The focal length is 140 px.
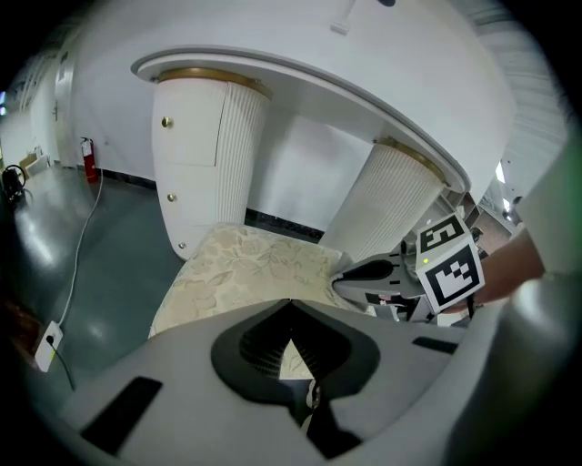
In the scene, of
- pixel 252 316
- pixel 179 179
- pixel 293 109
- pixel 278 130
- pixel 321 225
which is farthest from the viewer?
pixel 321 225

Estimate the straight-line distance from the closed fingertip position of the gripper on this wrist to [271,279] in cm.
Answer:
9.5

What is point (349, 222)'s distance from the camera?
1.584 feet

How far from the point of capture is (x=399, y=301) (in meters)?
0.14

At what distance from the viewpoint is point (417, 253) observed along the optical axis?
11.8 centimetres

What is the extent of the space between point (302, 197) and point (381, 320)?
0.86 m

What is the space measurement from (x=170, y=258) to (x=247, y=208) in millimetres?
572

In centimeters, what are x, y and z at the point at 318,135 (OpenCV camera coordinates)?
(15.5, -53.2, 64.6)

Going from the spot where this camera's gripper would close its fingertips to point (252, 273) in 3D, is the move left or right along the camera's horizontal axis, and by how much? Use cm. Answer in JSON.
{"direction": "left", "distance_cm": 6.4}

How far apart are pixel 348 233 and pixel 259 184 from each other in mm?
621

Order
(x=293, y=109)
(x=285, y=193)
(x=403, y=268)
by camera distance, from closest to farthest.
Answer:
(x=403, y=268) → (x=293, y=109) → (x=285, y=193)

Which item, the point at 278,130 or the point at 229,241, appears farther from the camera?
the point at 278,130

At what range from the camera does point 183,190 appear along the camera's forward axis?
1.142 ft

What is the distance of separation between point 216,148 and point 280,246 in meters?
0.32

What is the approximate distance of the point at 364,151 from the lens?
2.214 ft

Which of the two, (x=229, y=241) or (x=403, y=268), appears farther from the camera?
(x=229, y=241)

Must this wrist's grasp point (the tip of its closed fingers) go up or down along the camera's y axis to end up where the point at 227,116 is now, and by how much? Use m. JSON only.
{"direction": "up", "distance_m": 0.350}

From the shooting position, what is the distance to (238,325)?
6.7 cm

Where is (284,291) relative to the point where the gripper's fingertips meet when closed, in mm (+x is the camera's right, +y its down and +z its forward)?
(-17, 31, 79)

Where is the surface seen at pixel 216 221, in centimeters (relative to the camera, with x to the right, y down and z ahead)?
(-27.2, -4.2, 47.3)

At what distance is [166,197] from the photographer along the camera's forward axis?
0.35 meters

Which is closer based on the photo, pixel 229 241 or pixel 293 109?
pixel 229 241

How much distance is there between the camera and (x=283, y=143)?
682 millimetres

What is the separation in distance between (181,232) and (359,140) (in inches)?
38.47

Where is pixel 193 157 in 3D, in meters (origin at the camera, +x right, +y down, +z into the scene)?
(-0.261, -0.203, 0.298)

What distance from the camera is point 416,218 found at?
14.52 inches

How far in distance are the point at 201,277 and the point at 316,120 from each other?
82.6 centimetres
